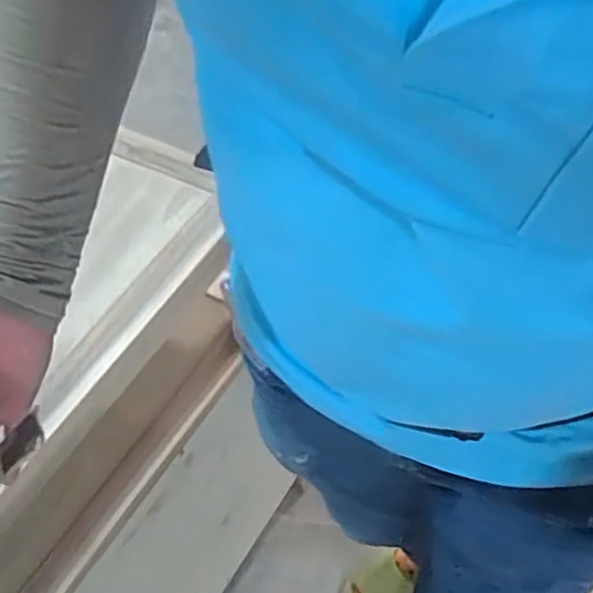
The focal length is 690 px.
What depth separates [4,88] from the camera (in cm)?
40.1

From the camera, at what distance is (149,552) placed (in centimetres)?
79.5

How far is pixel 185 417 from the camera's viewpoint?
0.790 meters

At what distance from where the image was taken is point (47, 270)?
0.415 metres

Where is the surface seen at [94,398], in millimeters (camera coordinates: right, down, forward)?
(-175, 92, 602)

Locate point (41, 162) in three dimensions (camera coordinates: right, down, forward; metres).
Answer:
(-0.140, -0.070, 0.403)

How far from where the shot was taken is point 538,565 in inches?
17.82

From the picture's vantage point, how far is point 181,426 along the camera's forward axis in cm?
78.3

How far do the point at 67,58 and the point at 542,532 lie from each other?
405 millimetres

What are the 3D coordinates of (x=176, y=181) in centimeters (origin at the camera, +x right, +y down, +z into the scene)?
(-12.5, -11.4, 76.2)

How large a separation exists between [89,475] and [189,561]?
24.4cm

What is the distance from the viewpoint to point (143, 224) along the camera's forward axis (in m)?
0.722

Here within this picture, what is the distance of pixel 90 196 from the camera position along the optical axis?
42.5cm

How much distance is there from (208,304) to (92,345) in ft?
0.848

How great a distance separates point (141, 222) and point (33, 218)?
0.325m

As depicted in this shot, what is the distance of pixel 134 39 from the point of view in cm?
41.9
